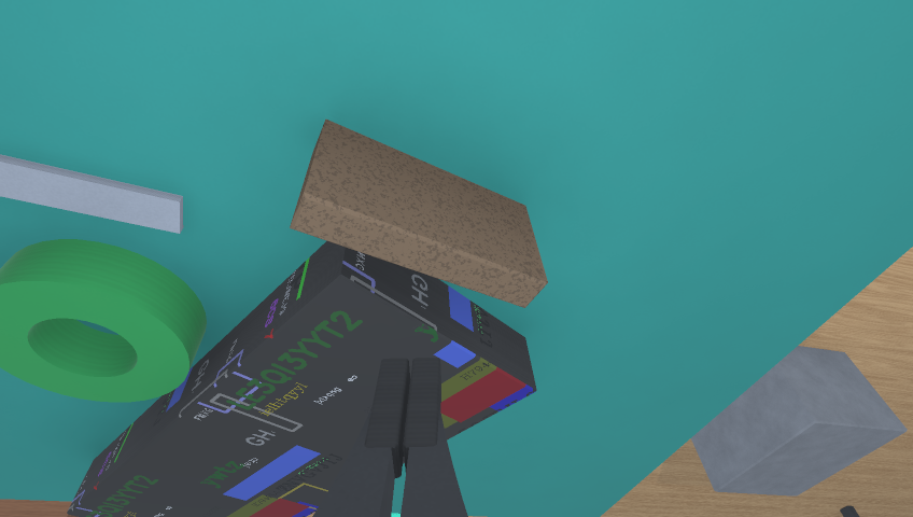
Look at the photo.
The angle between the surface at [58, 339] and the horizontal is 90 degrees.
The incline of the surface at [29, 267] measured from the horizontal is 90 degrees.
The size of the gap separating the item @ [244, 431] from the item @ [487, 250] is 0.019 metres.
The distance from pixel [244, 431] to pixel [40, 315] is 0.078 metres.
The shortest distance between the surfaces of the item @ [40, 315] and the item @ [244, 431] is 0.005 metres.
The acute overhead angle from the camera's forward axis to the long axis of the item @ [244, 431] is 50 degrees.
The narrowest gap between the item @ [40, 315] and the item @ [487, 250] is 0.073 metres.
